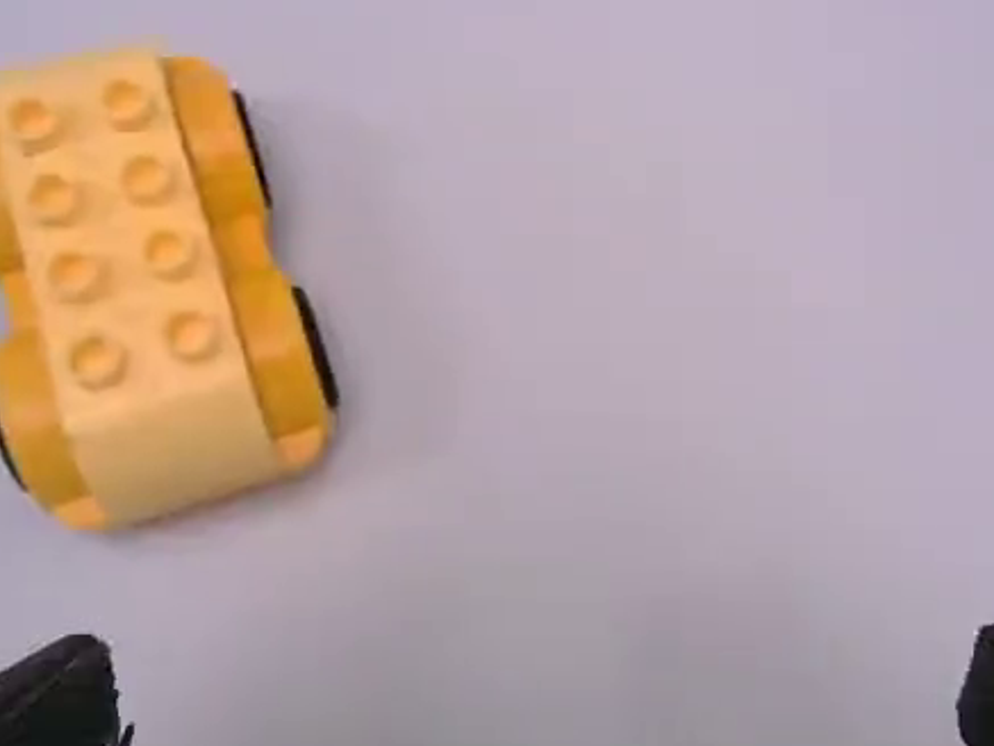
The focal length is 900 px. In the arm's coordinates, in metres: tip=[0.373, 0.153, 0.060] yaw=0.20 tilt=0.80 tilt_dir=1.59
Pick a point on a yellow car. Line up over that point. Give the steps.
Yellow car: pixel (160, 371)
Going straight down, the gripper lands at: (462, 669)
Gap right in the picture ≈ -0.058 m
Gap up in the picture ≈ 0.051 m
Picture right, in the arm's axes = (cos(yaw), sin(yaw)) = (cos(0.20), sin(0.20)) = (0.980, 0.199)
Picture up, in the arm's axes = (-sin(yaw), cos(yaw)) = (-0.199, 0.980)
Move = gap right * picture right + gap up * picture up = -0.058 * (0.980, 0.199) + 0.051 * (-0.199, 0.980) = (-0.067, 0.038) m
Goal = tip + move = (0.373, 0.153) + (-0.067, 0.038) = (0.306, 0.191) m
Distance to move = sqrt((-0.067)^2 + 0.038^2) = 0.077 m
Lined up to begin with (within 0.02 m)? 0.077 >= 0.02, so no
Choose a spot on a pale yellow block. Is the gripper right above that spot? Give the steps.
Pale yellow block: pixel (123, 280)
Going straight down, the gripper lands at: (462, 669)
Gap right in the picture ≈ -0.066 m
Gap up in the picture ≈ 0.066 m
Picture right, in the arm's axes = (cos(yaw), sin(yaw)) = (cos(0.20), sin(0.20)) = (0.980, 0.199)
Picture up, in the arm's axes = (-sin(yaw), cos(yaw)) = (-0.199, 0.980)
Move = gap right * picture right + gap up * picture up = -0.066 * (0.980, 0.199) + 0.066 * (-0.199, 0.980) = (-0.078, 0.052) m
Goal = tip + move = (0.373, 0.153) + (-0.078, 0.052) = (0.295, 0.205) m
Distance to move = sqrt((-0.078)^2 + 0.052^2) = 0.094 m
Lined up (within 0.02 m)? 0.094 >= 0.02, so no
